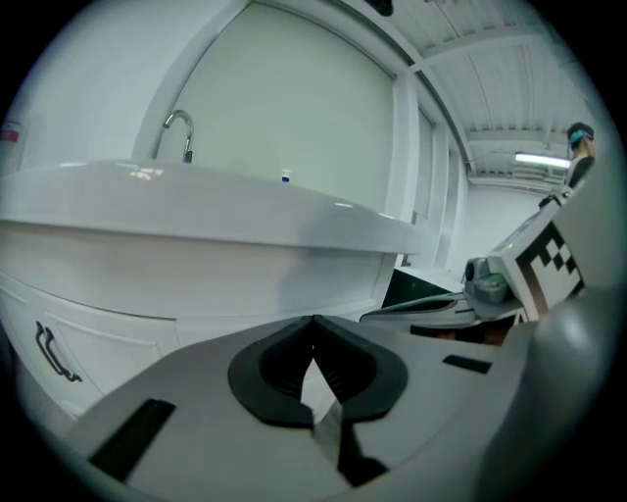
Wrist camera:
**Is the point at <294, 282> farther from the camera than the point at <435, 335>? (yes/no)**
yes

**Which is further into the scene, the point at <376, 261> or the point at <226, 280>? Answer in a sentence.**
The farther one is the point at <376, 261>.

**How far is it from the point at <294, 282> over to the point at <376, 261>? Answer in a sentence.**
I'd say 14.6 cm.

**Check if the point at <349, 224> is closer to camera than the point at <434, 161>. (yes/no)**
yes

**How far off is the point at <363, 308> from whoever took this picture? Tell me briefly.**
About 23.5 cm.

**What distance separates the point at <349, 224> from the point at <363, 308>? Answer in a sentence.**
It's about 16.8 cm.

